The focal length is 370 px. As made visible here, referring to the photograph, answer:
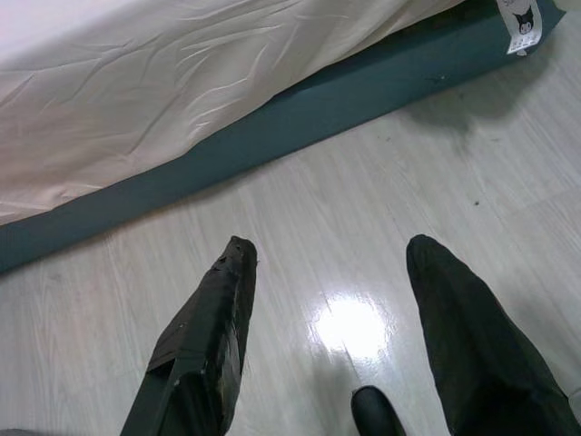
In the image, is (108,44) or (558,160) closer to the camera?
(108,44)

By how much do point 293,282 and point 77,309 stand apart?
1.478 ft

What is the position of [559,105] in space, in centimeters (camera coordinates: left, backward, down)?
(-53.8, -74.9, -22.6)

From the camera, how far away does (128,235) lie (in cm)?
79.4

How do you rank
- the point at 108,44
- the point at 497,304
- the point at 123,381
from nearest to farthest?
the point at 497,304
the point at 108,44
the point at 123,381

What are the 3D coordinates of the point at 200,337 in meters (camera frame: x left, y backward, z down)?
(0.017, -0.067, 0.022)

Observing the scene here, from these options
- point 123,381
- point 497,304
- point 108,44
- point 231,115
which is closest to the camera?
point 497,304

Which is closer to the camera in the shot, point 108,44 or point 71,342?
point 108,44

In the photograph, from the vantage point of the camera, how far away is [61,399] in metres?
0.706

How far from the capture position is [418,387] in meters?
0.606

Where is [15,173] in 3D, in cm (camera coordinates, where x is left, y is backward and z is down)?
(40.9, -54.7, -6.5)

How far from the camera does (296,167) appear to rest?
785 mm

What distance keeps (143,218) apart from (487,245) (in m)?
0.687

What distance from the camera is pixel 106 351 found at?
2.366 feet

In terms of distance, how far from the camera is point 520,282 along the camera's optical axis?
0.642 m

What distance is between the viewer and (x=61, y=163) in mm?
559

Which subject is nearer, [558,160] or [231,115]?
[231,115]

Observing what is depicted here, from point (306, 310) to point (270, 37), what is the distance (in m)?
0.450

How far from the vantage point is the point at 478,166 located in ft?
2.381

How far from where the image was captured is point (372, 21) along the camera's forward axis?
52.3 centimetres

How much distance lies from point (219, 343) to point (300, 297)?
63.2cm

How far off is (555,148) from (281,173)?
537mm

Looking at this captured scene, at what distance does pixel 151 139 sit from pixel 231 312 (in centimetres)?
55.4
